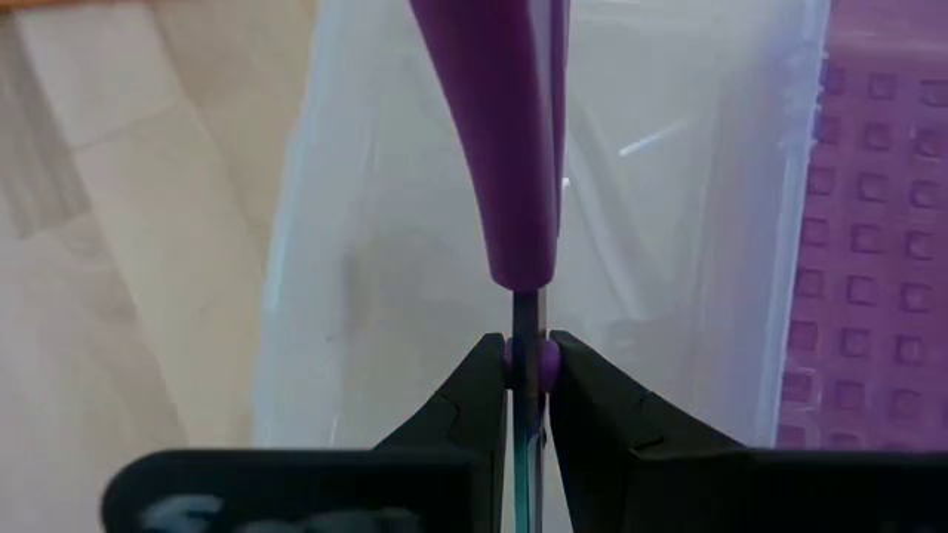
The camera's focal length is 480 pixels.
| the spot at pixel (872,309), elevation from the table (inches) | 0.6 |
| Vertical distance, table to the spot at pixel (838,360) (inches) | 0.6 |
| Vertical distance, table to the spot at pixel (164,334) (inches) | 0.0 |
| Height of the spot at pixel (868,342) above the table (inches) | 0.6 |
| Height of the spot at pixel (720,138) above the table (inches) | 0.0 |
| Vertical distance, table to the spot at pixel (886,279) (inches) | 0.6 |
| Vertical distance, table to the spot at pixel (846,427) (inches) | 0.6 |
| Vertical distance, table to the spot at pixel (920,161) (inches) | 0.6 |
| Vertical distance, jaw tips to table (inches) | 2.1 |
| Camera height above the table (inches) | 6.5 |
